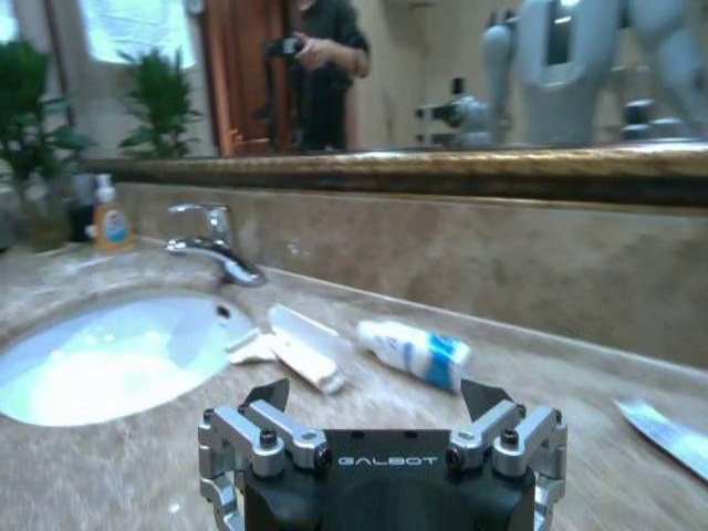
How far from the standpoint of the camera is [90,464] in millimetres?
347

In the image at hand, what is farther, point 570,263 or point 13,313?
point 13,313

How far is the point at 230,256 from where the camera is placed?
0.703m

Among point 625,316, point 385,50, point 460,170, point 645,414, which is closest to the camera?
point 645,414

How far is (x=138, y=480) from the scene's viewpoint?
0.324 meters

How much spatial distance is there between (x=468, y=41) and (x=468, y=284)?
232.1 cm

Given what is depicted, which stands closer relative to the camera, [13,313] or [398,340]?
[398,340]

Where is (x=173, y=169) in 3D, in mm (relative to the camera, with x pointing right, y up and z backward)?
(-503, 206, -973)

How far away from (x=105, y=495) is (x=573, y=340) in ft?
1.690

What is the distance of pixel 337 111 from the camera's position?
170.0 cm

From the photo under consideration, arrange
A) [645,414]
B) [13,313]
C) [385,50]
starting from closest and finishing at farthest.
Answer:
[645,414] → [13,313] → [385,50]

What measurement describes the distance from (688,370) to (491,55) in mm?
1040

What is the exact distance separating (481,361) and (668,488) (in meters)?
0.188

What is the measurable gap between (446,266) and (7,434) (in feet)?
1.825

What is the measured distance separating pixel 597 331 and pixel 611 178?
135mm

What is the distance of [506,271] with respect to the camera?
0.485 m

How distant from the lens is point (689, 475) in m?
0.280

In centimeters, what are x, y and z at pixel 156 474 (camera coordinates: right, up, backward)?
(-18.5, -14.0, -32.7)

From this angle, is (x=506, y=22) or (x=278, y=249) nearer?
(x=278, y=249)

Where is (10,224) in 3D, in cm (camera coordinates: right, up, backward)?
(-99.7, 10.0, -102.4)

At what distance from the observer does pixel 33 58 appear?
96.2cm

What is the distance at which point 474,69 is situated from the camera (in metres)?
2.410

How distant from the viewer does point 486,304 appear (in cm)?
50.9
